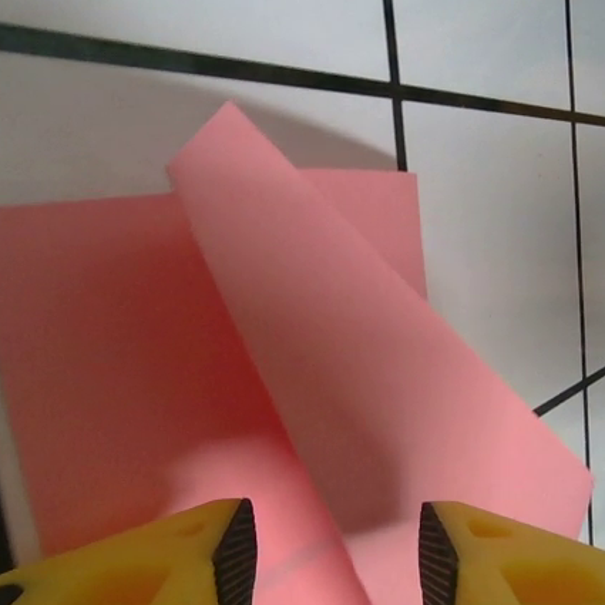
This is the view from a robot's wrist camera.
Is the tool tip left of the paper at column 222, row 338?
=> nope
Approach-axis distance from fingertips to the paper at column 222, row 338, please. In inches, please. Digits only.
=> 1.0
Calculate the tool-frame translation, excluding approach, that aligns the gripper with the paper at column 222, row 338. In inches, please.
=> 0.8 to the left / 0.9 up
